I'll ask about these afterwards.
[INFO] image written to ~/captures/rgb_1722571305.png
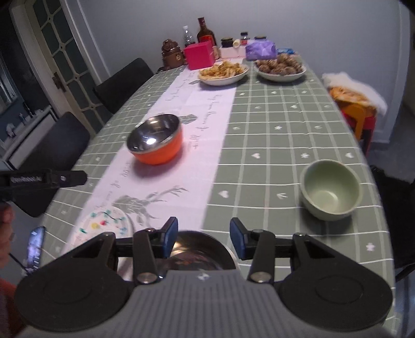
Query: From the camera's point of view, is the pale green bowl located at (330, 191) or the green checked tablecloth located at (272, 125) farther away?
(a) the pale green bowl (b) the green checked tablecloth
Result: (b) the green checked tablecloth
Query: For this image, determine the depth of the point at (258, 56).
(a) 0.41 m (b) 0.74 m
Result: (b) 0.74 m
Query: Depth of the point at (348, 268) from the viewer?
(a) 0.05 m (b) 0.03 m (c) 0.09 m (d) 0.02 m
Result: (a) 0.05 m
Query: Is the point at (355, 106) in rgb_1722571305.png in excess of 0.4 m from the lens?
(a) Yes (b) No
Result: (a) Yes
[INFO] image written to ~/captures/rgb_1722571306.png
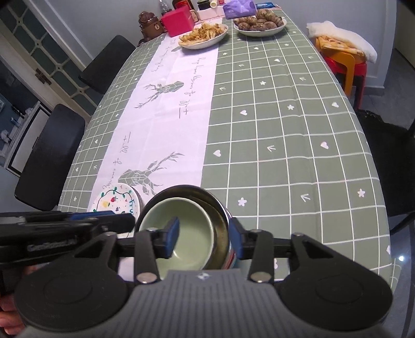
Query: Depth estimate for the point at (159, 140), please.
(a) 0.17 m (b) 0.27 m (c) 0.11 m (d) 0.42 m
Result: (d) 0.42 m
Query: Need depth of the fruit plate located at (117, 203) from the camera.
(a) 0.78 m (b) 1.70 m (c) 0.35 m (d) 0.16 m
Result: (c) 0.35 m
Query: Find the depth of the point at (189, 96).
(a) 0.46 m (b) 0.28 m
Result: (a) 0.46 m
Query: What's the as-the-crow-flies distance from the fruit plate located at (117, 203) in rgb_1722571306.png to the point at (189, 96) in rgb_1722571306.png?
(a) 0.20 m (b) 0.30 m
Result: (b) 0.30 m
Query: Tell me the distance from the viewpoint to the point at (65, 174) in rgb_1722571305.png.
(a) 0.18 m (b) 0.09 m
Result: (a) 0.18 m
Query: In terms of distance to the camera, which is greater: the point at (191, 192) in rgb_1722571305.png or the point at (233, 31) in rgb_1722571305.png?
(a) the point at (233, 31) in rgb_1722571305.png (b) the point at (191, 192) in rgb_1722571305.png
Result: (a) the point at (233, 31) in rgb_1722571305.png
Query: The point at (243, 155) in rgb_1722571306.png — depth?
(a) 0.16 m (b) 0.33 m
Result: (b) 0.33 m
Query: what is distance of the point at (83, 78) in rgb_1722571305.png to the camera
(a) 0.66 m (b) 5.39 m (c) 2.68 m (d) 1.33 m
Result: (d) 1.33 m
